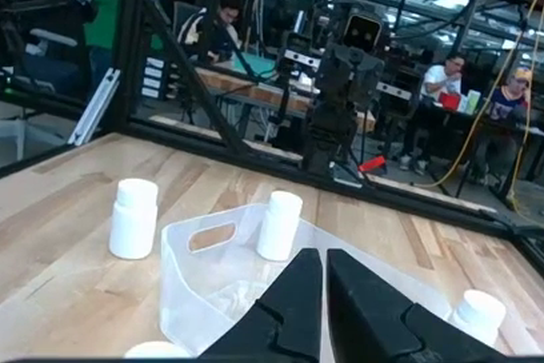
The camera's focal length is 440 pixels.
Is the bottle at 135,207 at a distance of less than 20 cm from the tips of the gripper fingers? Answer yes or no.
no
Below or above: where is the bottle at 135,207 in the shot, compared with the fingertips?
above
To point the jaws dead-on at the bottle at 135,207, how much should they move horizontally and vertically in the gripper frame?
15.6 cm to the left, then 9.5 cm down
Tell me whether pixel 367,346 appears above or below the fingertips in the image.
below
